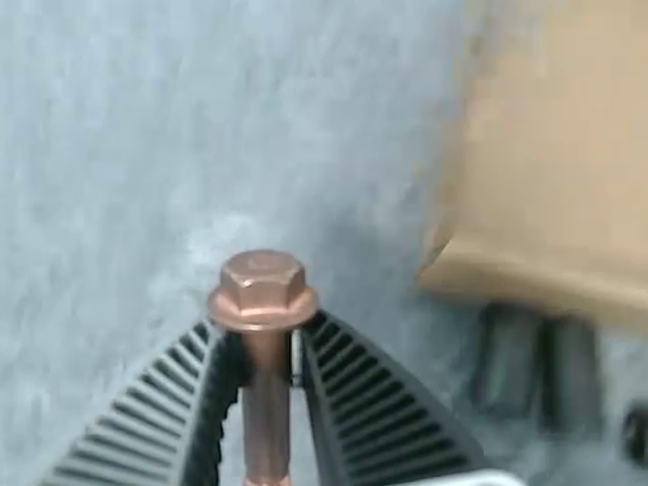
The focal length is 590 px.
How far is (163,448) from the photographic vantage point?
0.292ft

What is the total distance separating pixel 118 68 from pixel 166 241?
0.07m

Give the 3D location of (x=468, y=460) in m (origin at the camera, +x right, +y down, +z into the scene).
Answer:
(0.020, 0.030, 0.082)

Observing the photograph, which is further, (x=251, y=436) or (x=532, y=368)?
(x=532, y=368)

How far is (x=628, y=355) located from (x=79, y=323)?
0.590 ft

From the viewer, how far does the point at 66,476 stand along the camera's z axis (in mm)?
82

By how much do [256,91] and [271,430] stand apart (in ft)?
0.46

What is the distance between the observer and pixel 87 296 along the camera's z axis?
199 millimetres

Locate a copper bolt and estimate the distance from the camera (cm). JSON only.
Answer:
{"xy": [263, 294], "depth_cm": 11.2}

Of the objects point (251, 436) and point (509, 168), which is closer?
point (251, 436)

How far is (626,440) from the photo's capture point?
18.3 centimetres

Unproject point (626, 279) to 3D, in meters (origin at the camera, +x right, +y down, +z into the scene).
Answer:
(0.101, 0.012, 0.200)

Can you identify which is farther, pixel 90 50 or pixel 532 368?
pixel 90 50

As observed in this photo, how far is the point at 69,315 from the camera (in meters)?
0.20

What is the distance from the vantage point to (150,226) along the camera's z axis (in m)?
0.21

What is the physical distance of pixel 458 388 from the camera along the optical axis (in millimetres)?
189

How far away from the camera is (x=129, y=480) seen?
0.271 feet
